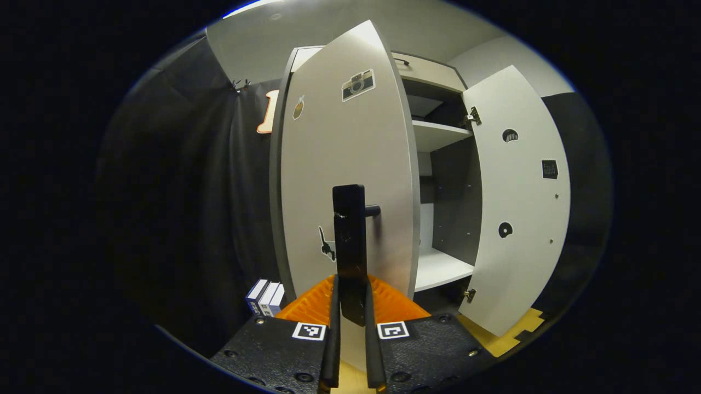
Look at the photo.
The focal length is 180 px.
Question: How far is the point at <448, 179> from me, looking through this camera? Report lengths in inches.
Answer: Estimated at 21.0 inches.

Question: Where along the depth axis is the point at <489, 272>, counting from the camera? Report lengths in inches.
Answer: Maybe 12.0 inches.

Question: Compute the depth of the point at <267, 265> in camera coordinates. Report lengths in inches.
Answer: 28.9 inches or so.

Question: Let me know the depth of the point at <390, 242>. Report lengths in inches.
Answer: The depth is 5.5 inches.

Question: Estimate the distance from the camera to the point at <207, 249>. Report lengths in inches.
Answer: About 19.2 inches.

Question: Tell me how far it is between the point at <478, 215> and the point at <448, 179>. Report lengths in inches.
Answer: Roughly 7.6 inches in a straight line.

